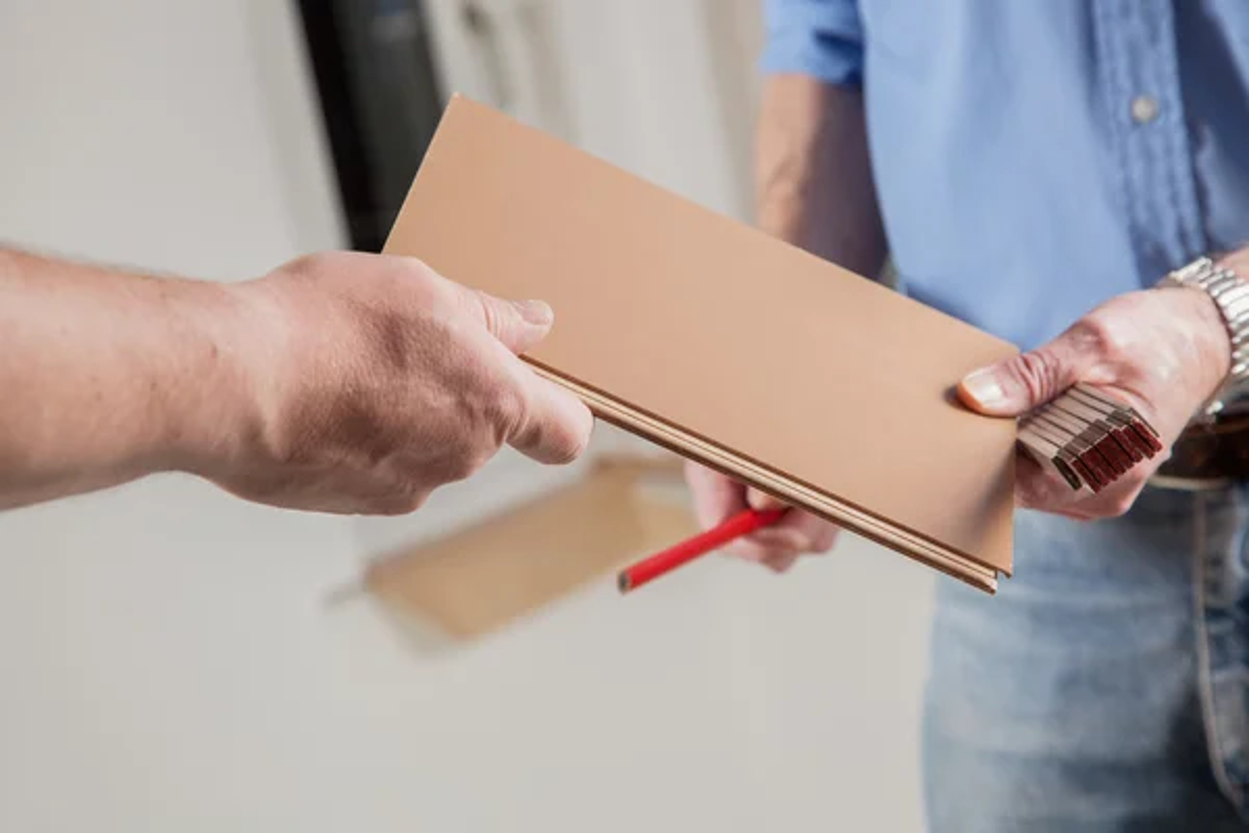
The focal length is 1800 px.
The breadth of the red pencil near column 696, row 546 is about 1cm.
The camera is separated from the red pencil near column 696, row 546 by 94cm.
